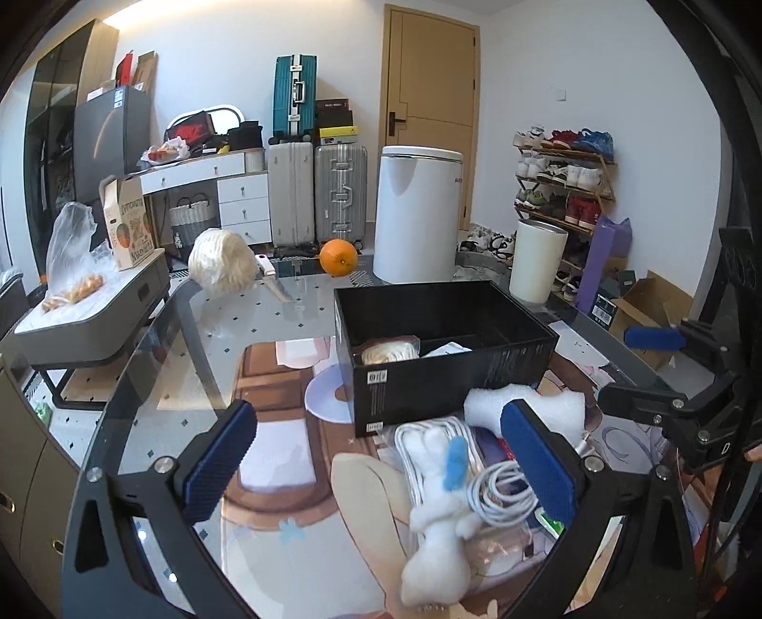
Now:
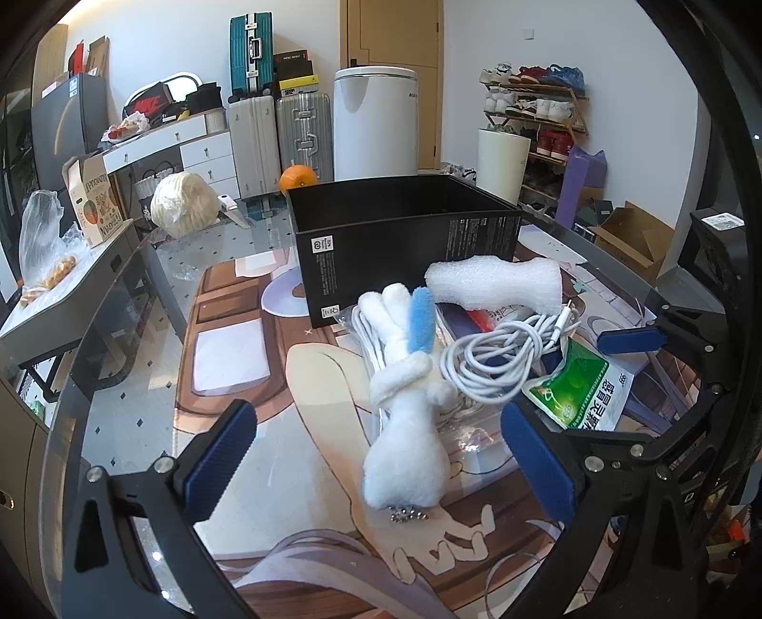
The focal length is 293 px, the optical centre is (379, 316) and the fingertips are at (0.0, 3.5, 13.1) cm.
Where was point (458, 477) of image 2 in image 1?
[474, 579]
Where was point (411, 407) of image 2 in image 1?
[443, 534]
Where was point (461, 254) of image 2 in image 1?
[498, 380]
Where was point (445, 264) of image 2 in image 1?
[482, 392]
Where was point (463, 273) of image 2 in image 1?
[498, 404]
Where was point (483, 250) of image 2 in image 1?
[518, 377]
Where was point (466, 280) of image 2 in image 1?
[501, 413]
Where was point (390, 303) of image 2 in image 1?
[430, 443]
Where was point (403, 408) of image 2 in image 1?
[436, 534]
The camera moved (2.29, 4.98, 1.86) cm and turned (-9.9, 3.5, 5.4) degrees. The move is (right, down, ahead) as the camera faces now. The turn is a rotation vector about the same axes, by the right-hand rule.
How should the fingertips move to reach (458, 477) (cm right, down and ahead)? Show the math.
In image 1: (474, 579)
Lens distortion: too large to triangulate
Depth by eye ≈ 12.4 cm
Right of the camera ≈ 3.9 cm
Down from the camera ≈ 7.9 cm
Offset = (right, down, depth) − fingertips = (3.9, 7.9, 12.4) − (0.0, 3.5, 13.1) = (3.9, 4.4, -0.7) cm
If I closed now, would that point be between the fingertips? no
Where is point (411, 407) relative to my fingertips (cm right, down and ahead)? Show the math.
In image 1: (443, 534)
Lens distortion: too large to triangulate
Depth by eye ≈ 11.6 cm
Right of the camera ≈ 1.3 cm
Down from the camera ≈ 3.8 cm
Offset = (right, down, depth) − fingertips = (1.3, 3.8, 11.6) − (0.0, 3.5, 13.1) = (1.3, 0.3, -1.5) cm
If I closed now, would that point be between the fingertips? yes
